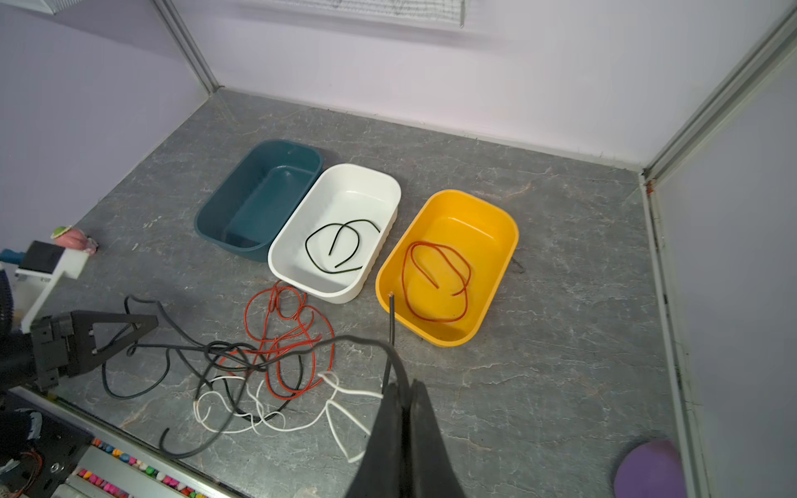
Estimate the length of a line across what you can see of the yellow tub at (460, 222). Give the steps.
Real size ≈ 24.1 cm
Edge pixels: (413, 330), (479, 199)
Size in the image = sqrt((479 - 413)^2 + (330 - 199)^2) = 147 px
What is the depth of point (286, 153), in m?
0.608
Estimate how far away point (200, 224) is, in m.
0.492
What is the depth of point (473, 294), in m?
0.467
